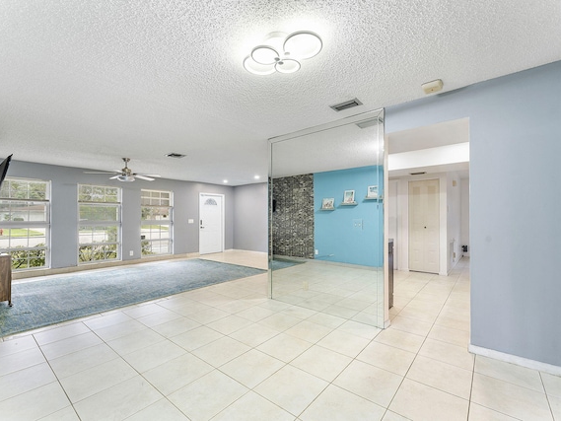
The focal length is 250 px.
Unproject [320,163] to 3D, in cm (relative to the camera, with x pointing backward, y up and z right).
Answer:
(-463, 87, 76)

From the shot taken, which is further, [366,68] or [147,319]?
[147,319]

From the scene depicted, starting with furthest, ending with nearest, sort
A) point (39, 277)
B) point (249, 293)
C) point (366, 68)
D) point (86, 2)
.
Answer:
point (39, 277), point (249, 293), point (366, 68), point (86, 2)

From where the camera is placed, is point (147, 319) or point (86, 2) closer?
point (86, 2)

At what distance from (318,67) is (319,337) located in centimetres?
262

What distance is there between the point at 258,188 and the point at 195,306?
5736 millimetres

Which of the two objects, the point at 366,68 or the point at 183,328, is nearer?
the point at 366,68

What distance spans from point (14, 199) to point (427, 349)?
7966 millimetres

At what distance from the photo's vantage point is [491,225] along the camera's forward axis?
222 centimetres

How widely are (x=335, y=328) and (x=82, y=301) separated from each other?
383 cm

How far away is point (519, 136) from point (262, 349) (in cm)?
303

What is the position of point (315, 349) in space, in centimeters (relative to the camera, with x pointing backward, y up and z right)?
(-246, -135, 34)

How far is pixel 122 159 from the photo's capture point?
550cm

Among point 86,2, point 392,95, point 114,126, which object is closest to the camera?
point 86,2

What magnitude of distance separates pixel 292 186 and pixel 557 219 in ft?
11.7

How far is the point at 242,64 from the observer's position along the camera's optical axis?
6.79ft

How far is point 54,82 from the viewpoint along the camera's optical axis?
7.91 ft

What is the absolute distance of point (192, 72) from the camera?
2204 mm

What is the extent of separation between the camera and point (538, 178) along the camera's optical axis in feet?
6.56

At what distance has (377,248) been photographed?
317 cm

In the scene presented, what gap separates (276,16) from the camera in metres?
1.55

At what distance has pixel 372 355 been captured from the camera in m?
2.32

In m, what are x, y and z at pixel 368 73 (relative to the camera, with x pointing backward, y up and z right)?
(-2.16, 1.18, 0.76)
